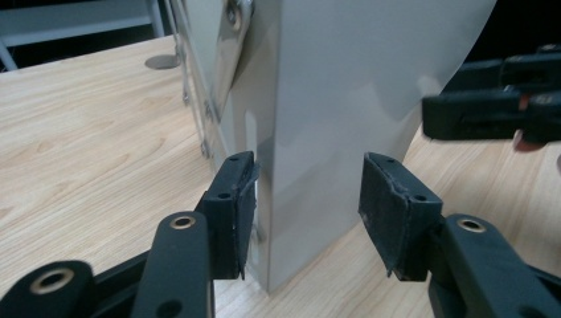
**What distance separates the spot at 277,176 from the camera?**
The spot at 277,176 sits about 9.9 cm away.

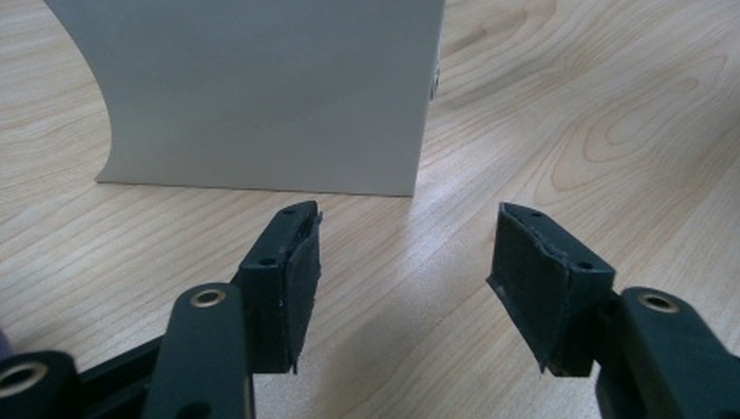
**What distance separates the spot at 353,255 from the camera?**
The spot at 353,255 sits about 14.2 cm away.

